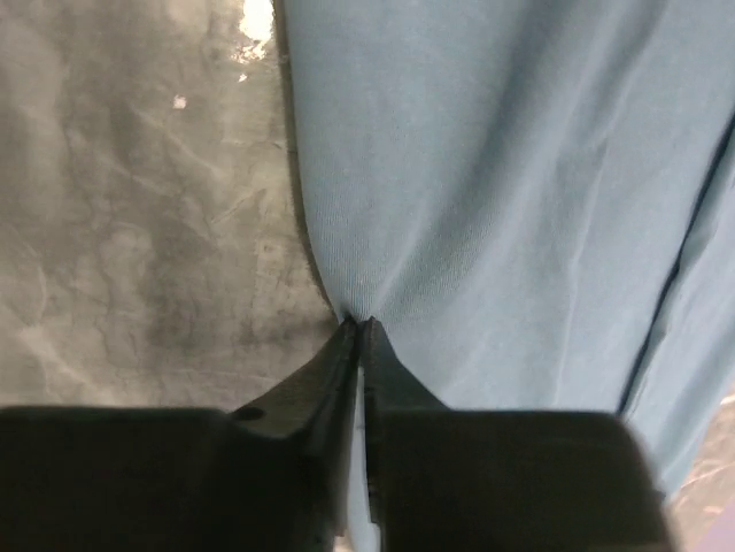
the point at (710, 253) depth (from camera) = 22cm
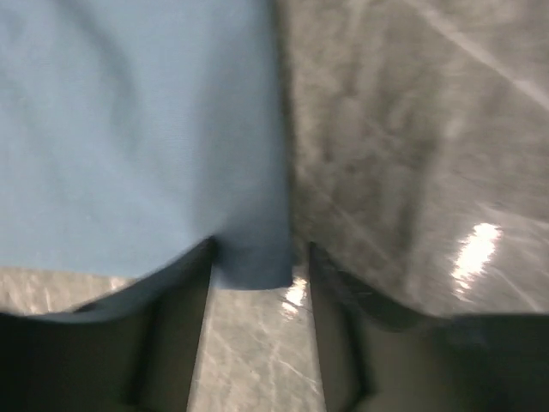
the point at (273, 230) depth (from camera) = 15cm
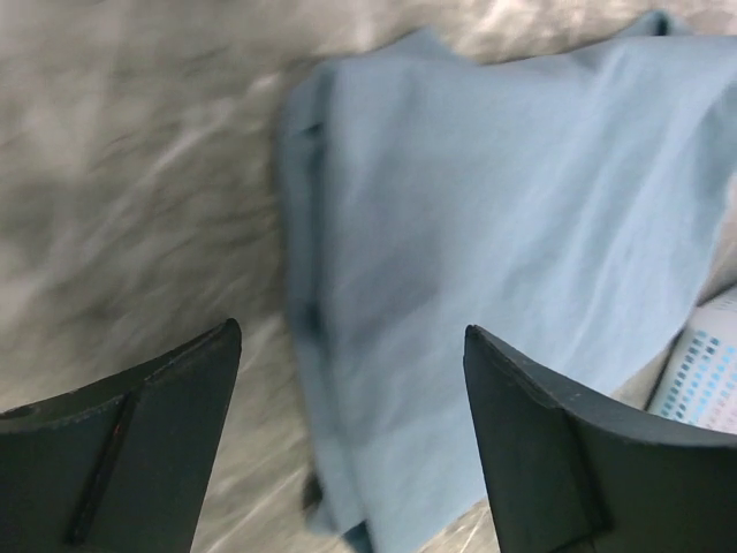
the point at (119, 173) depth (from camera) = 11cm
